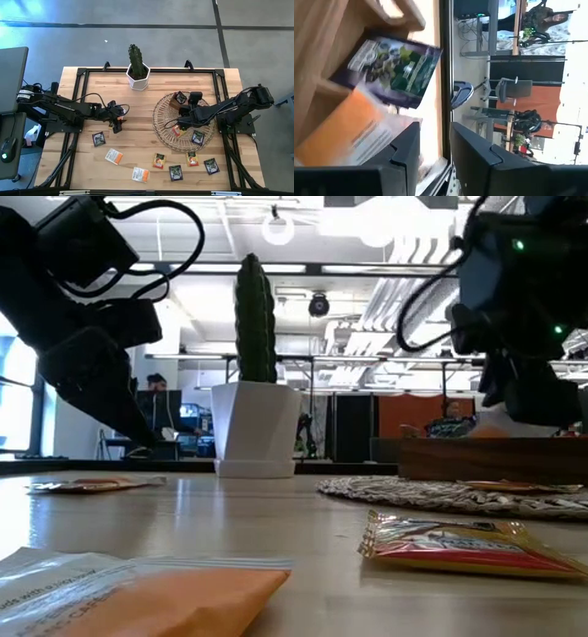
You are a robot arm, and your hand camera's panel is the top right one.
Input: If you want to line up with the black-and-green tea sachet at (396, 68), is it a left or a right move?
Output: left
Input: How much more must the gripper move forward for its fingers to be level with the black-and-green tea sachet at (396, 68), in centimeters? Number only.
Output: 4.5
